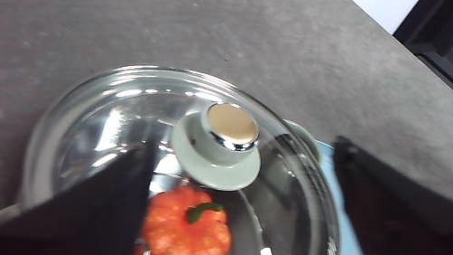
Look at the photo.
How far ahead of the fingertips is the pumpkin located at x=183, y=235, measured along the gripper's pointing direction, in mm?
106
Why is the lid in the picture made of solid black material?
It isn't solid black; the lid is see-through, with a shiny rim.
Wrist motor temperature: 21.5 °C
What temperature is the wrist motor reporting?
The wrist motor is reporting 21.5 °C.
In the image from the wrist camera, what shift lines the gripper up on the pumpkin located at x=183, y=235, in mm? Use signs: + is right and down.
-42, 131
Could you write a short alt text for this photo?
A clear lid with a pale knob sits over a bumpy orange object with a green stem on a grey surface.
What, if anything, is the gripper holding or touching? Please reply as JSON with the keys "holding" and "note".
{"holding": null, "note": "The blurry dark jaws are apart on either side, and nothing is clearly gripped between them."}
